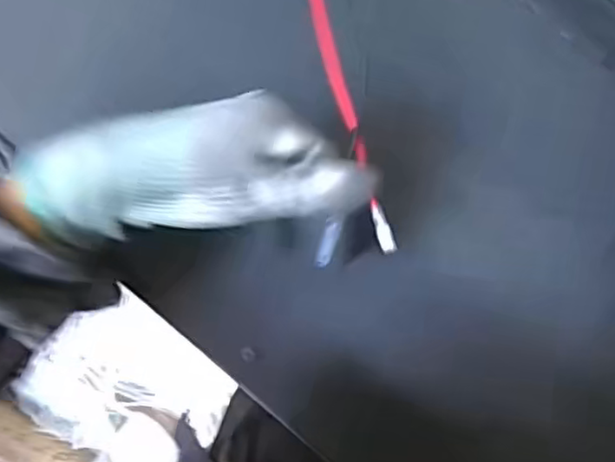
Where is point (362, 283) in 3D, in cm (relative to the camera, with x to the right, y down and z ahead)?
(3.5, 3.1, 38.1)

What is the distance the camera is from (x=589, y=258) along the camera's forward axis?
364 millimetres

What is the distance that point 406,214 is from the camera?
382mm

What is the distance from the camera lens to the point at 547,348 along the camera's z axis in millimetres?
365

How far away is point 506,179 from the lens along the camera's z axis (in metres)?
0.371

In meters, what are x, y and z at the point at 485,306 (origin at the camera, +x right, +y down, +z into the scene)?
(0.110, 0.046, 0.370)

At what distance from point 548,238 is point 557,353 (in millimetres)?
71

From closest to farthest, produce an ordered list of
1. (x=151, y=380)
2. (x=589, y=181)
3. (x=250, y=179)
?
1. (x=250, y=179)
2. (x=589, y=181)
3. (x=151, y=380)

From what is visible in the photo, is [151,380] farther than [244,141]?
Yes

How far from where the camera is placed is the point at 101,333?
2.731 ft

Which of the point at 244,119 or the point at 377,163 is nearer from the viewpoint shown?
the point at 244,119

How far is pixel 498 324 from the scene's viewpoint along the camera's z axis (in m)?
0.368

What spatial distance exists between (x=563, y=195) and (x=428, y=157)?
0.087m

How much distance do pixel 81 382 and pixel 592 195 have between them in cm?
62.9

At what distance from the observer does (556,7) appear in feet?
1.250

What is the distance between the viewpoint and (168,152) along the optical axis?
0.938ft

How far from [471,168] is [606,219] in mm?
90

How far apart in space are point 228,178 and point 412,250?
14.2cm

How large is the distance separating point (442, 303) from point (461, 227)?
4.8cm

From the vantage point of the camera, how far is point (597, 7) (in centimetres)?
37.8

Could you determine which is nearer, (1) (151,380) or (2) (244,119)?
(2) (244,119)

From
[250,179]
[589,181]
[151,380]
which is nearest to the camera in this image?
[250,179]

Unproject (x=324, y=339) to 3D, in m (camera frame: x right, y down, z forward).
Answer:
(0.013, 0.065, 0.381)
